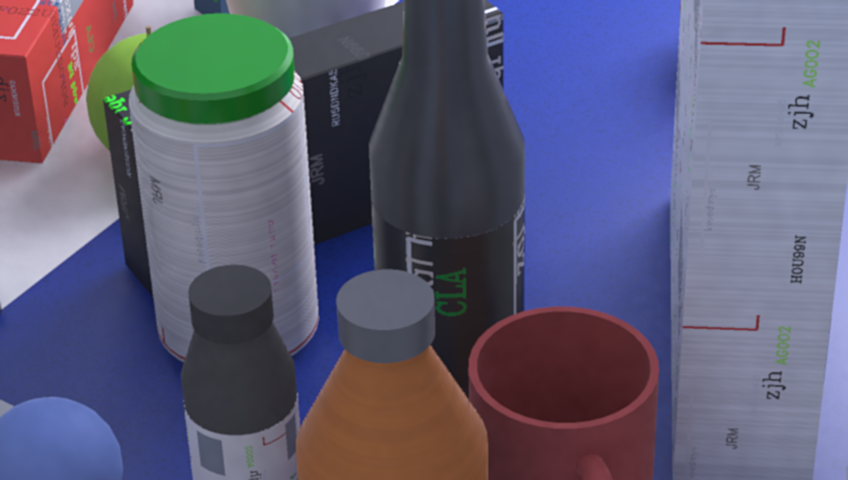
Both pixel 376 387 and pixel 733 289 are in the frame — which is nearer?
pixel 376 387

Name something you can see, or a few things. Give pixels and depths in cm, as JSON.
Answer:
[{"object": "jar", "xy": [223, 167], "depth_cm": 84.6}]

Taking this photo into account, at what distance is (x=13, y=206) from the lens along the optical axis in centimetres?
102.4

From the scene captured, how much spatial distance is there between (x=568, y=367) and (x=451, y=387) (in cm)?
15.4

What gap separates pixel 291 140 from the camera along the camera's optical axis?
0.86 meters

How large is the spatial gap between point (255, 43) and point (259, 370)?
0.16 metres

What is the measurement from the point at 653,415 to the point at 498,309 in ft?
0.29

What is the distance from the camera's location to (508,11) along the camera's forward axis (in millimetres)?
1161

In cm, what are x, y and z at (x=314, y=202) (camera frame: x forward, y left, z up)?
(97.7, 5.1, 1.7)

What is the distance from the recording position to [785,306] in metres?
0.79

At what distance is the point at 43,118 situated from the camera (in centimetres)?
104.7

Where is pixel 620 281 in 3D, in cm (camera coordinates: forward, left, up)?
(96.4, -9.0, -1.9)

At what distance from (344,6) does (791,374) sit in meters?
0.33

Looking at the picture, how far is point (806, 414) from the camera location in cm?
82.5

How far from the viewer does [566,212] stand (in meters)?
1.01

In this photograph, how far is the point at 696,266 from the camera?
787 mm

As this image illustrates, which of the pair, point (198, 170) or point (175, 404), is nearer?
point (198, 170)

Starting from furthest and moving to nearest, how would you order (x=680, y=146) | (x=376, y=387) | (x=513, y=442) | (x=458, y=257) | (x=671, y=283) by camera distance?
(x=671, y=283), (x=680, y=146), (x=458, y=257), (x=513, y=442), (x=376, y=387)
